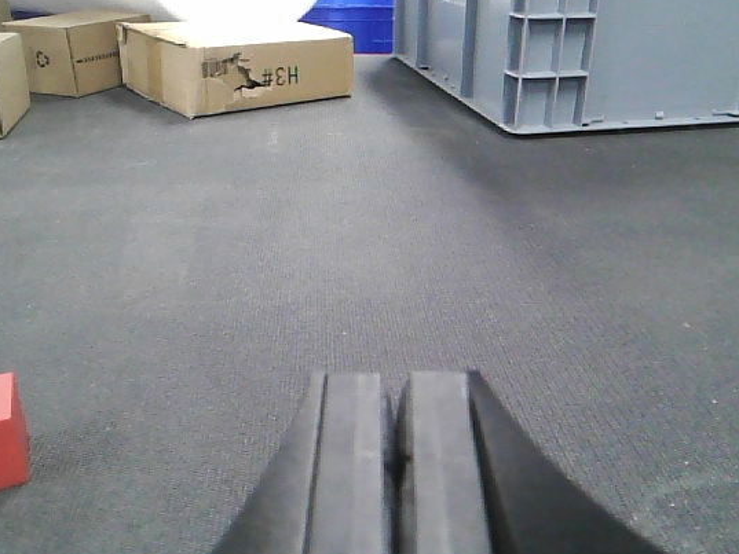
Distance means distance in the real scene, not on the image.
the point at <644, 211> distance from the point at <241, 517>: 0.56 meters
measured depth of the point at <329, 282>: 0.46 meters
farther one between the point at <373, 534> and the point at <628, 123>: the point at <628, 123>
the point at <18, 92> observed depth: 0.81 meters
